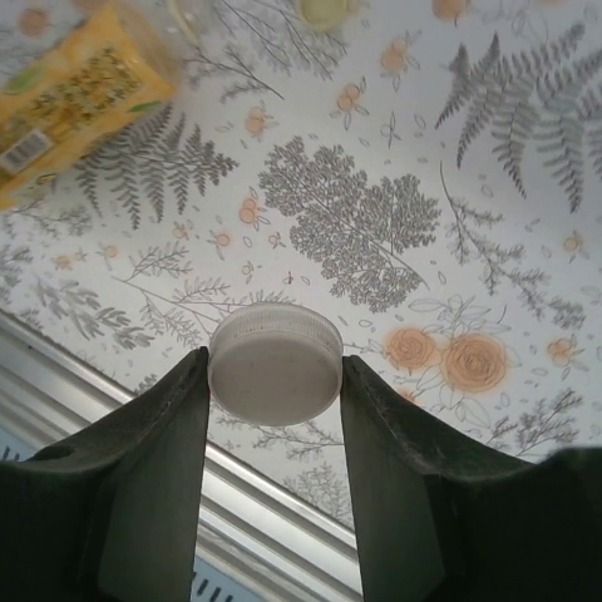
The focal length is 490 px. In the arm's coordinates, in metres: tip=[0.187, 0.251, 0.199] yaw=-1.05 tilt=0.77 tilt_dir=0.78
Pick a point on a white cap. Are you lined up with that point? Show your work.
White cap: pixel (275, 361)
Where the gripper would land if it went straight down: (276, 362)
Offset right in the image ≈ 0.002 m
Offset up in the image ≈ 0.004 m
Image right, in the arm's axes = (cos(yaw), sin(yaw)) = (cos(-1.05), sin(-1.05)) = (0.498, -0.867)
Image up, in the arm's axes = (-sin(yaw), cos(yaw)) = (0.867, 0.498)
Move = offset right * image right + offset up * image up = 0.002 * (0.498, -0.867) + 0.004 * (0.867, 0.498) = (0.004, 0.000) m
New position = tip + move = (0.187, 0.251) + (0.004, 0.000) = (0.191, 0.251) m
Length of the move = sqrt(0.004^2 + 0.000^2) = 0.004 m
Lined up (within 0.02 m)? 0.004 < 0.02, so yes
